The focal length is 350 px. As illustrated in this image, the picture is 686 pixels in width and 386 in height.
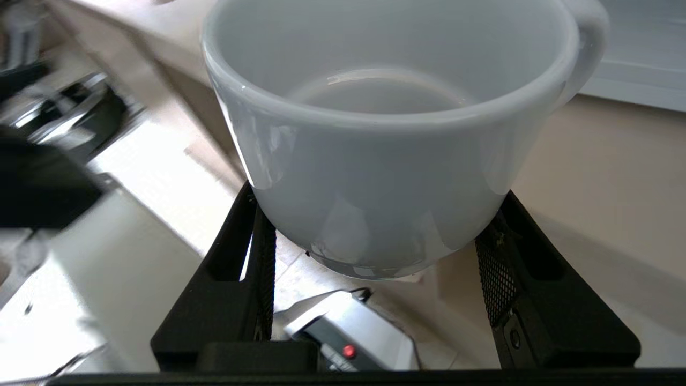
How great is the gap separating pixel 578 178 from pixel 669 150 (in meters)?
0.07

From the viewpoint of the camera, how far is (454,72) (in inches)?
4.28

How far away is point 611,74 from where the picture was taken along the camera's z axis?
299 mm

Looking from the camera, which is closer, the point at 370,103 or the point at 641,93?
the point at 370,103

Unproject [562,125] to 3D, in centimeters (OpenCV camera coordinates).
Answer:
(20.9, -6.4, 33.1)

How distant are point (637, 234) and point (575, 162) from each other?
0.08 metres

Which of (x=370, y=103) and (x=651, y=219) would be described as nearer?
(x=370, y=103)

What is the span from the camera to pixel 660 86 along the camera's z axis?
285 mm

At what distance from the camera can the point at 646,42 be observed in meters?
0.29

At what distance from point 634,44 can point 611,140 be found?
8.2 cm

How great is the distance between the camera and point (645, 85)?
0.29 metres

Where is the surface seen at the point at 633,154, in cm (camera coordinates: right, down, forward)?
(24.7, -3.3, 29.5)

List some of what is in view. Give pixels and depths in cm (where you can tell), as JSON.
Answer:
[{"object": "desk", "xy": [605, 176], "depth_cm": 29.1}, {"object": "cup", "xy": [383, 149]}]

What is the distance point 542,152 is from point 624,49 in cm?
10.5

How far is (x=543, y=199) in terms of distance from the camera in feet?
0.97

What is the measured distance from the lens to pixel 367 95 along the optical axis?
11.5 cm

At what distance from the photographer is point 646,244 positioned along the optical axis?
0.25 meters
